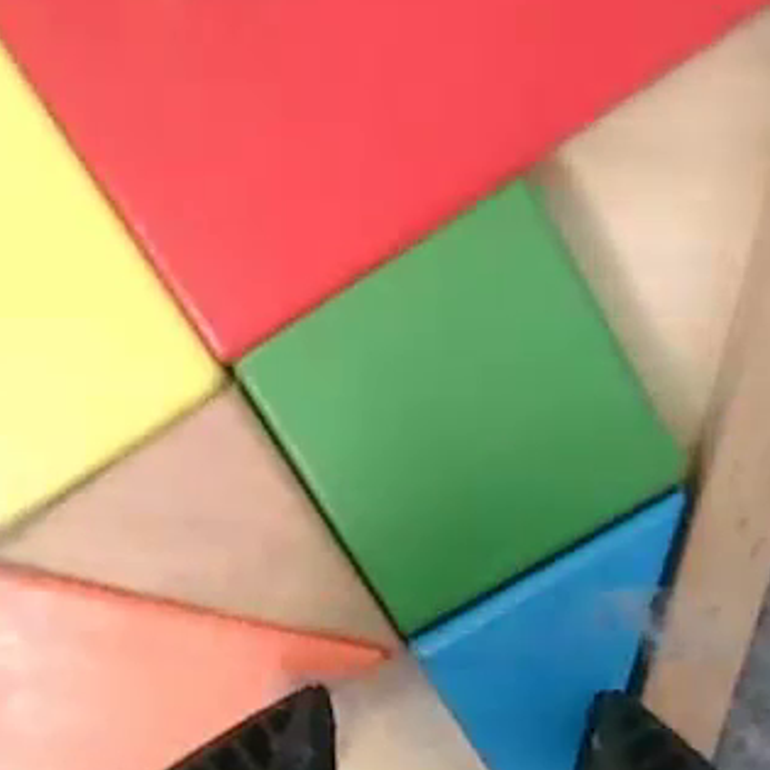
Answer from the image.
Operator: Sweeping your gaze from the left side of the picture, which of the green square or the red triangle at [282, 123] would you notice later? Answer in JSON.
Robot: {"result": "the green square"}
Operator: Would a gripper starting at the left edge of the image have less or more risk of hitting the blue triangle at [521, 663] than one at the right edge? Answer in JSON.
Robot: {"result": "less"}
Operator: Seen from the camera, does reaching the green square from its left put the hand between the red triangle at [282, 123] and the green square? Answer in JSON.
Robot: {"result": "yes"}
